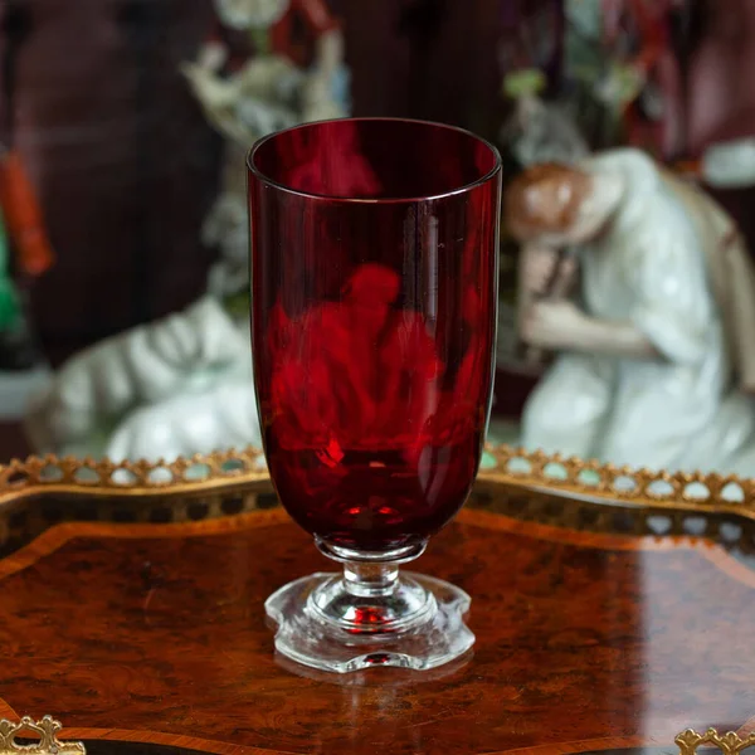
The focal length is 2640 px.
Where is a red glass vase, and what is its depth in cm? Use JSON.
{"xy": [374, 368], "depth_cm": 76.5}
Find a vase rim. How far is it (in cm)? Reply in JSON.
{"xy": [380, 199], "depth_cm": 75.4}
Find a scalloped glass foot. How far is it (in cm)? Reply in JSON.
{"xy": [369, 623], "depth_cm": 81.3}
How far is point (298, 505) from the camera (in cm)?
78.9
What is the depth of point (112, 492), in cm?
88.5
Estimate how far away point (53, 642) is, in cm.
81.2
